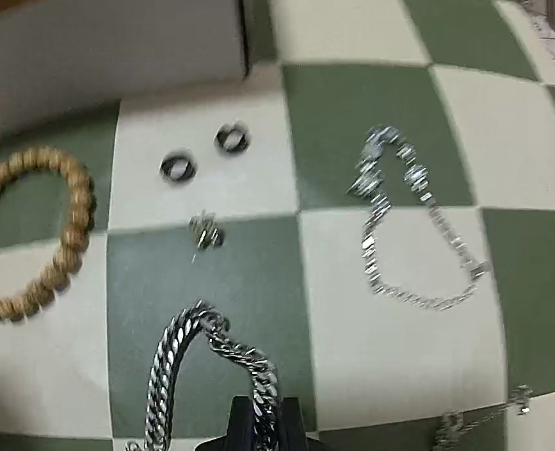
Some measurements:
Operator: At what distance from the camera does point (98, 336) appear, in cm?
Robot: 12.9cm, roughly.
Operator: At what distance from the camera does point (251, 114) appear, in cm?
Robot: 16.3cm, roughly.
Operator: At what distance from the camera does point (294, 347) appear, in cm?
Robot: 12.8cm, roughly.
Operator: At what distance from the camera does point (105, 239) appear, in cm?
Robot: 14.3cm, roughly.
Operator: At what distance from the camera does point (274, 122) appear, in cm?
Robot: 16.1cm, roughly.
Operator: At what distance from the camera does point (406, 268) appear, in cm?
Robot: 13.8cm, roughly.
